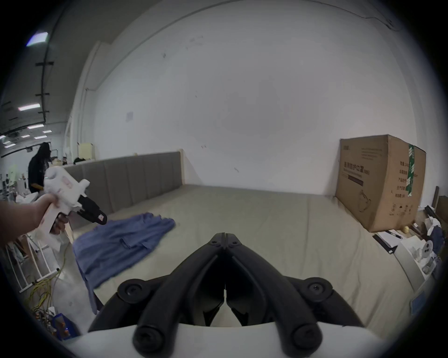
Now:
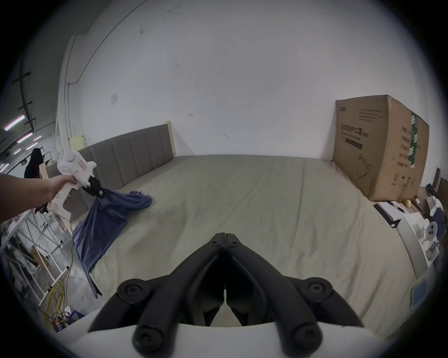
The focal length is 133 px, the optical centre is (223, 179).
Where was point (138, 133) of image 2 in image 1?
[152, 156]
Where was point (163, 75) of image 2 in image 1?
[181, 102]
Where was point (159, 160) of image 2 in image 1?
[168, 185]
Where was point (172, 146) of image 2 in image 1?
[182, 173]
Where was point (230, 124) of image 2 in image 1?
[241, 159]
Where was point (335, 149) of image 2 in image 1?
[338, 185]
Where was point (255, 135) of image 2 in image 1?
[264, 171]
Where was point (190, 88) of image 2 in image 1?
[206, 119]
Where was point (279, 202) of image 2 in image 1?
[288, 237]
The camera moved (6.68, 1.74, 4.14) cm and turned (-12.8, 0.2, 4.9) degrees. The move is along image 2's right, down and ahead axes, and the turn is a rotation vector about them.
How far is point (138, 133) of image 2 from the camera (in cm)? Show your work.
Same point in image 1: (152, 156)
Lens distortion: too large to triangulate
Depth ~ 86.3 cm
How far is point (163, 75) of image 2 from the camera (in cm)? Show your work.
Same point in image 1: (181, 102)
Lens distortion: too large to triangulate
Depth ~ 99.2 cm
